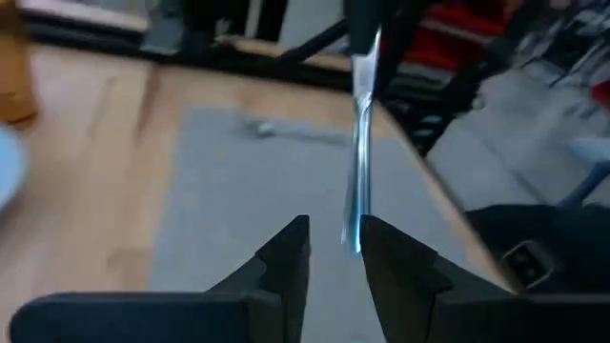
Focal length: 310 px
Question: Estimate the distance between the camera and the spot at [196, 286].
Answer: 0.26 metres

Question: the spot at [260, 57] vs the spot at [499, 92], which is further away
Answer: the spot at [499, 92]

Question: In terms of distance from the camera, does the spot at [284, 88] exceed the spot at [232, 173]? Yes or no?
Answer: yes

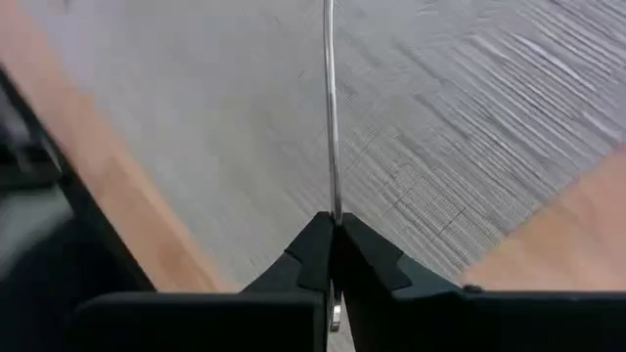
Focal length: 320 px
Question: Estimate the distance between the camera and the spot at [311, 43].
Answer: 0.18 metres

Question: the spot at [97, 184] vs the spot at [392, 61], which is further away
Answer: the spot at [97, 184]

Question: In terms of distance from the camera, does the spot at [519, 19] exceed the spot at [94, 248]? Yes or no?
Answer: no

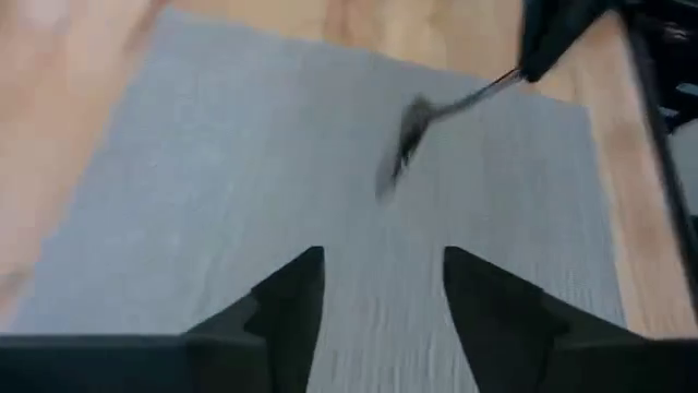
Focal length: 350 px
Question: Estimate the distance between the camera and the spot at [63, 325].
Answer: 0.17 metres

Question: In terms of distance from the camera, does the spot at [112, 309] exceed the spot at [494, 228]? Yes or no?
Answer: no

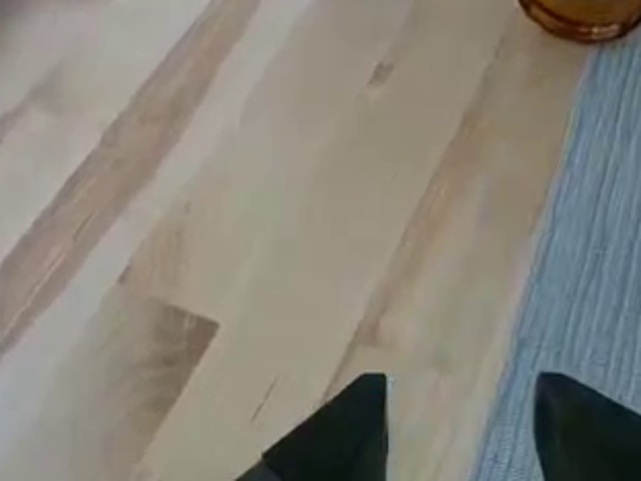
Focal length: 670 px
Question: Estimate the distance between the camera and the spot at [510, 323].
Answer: 0.23 metres

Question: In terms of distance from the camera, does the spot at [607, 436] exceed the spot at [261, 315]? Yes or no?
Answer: no

